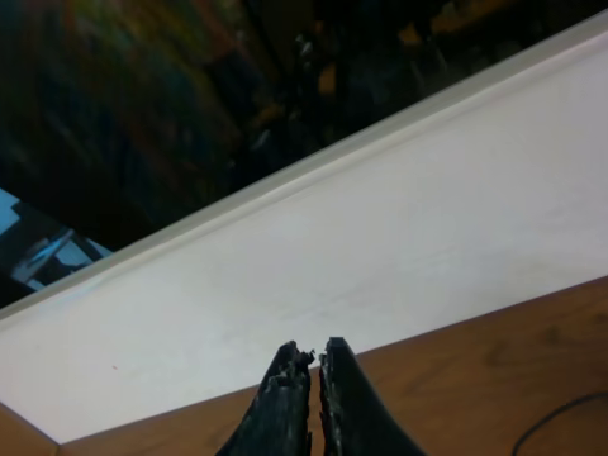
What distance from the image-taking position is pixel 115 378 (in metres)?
0.856

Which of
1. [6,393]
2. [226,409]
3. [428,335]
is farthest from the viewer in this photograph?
[6,393]

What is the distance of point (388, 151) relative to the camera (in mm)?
567

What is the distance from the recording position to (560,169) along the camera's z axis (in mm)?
567

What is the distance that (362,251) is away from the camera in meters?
0.653

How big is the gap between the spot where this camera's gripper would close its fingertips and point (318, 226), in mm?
541

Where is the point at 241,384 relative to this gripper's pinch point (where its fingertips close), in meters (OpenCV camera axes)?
(-0.127, 0.286, 0.746)

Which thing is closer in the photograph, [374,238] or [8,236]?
[374,238]

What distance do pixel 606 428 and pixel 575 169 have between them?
1.086ft

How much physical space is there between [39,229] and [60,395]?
1.338ft

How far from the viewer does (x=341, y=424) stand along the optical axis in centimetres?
6.1

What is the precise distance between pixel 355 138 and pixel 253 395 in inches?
21.50

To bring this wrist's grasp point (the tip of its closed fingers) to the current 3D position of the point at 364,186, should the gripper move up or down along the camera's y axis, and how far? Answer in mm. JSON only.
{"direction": "up", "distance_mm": 94}

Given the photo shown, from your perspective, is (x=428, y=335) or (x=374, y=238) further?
(x=428, y=335)

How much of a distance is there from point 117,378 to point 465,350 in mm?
691

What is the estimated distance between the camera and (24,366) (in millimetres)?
853

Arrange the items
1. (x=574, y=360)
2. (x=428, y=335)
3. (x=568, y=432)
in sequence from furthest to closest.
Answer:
(x=428, y=335) → (x=574, y=360) → (x=568, y=432)

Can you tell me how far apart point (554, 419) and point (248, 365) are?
51.4 cm

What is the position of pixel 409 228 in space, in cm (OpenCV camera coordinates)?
(16.0, 0.1, 62.7)

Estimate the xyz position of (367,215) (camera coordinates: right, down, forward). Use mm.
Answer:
(96, -18, 620)

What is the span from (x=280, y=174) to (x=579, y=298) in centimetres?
51.1

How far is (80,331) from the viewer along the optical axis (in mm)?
788

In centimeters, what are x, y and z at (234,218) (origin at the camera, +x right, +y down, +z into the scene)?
(-10.7, -1.5, 63.8)

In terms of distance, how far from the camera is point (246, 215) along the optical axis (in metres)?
0.633

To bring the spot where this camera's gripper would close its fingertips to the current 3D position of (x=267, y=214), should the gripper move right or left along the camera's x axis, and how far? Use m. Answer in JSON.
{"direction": "left", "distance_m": 0.054}

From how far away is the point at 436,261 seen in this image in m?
0.656

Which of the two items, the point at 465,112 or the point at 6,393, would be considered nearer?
the point at 465,112
